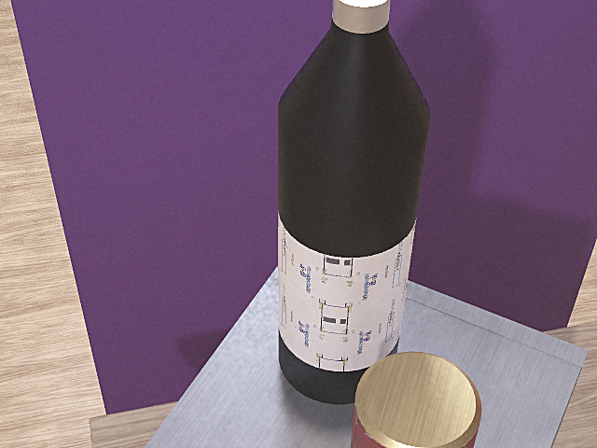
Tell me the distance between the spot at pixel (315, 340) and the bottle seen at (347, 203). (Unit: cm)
roughly 13.2 centimetres
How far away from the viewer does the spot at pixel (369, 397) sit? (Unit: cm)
roughly 55.9 centimetres
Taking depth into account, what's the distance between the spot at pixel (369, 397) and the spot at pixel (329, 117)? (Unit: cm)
roughly 16.6 centimetres
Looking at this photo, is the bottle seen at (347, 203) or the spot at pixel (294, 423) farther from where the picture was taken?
the spot at pixel (294, 423)
